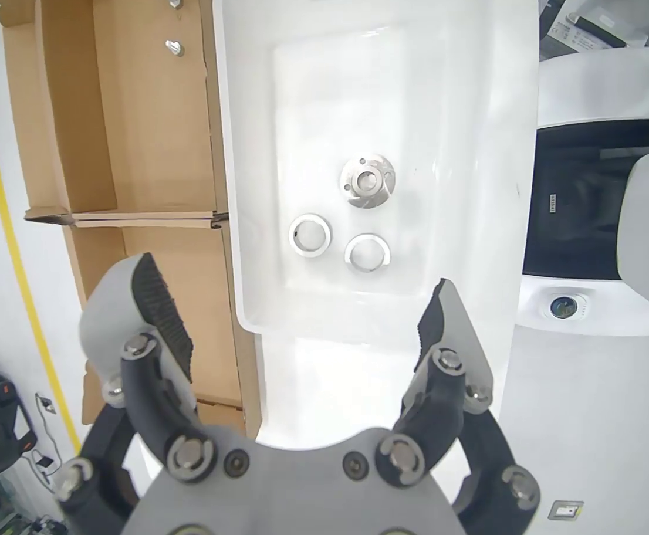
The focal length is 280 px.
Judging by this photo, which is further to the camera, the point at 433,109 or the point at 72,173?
the point at 72,173

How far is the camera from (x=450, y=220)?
300 mm

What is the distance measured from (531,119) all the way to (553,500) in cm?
158.1

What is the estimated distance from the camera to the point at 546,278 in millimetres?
599

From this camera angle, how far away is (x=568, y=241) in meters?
0.63

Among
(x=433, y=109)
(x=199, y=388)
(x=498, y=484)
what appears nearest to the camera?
(x=498, y=484)

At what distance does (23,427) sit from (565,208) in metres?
3.24

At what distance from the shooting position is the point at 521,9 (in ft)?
0.80

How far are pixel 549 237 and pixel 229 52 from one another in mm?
724

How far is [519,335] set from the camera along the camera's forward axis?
93.8 cm

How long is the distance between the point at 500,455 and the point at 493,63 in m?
0.32

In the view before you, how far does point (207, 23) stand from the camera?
0.778ft

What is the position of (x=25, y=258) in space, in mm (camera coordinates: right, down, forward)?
(-1716, -54, 1377)

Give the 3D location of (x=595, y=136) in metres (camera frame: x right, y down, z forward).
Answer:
(0.540, -0.259, 0.564)

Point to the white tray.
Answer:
(222, 129)

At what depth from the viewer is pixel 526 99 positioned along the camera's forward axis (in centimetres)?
26.1

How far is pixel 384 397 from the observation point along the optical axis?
36.8cm

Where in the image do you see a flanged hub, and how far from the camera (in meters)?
[366,182], 0.292 meters
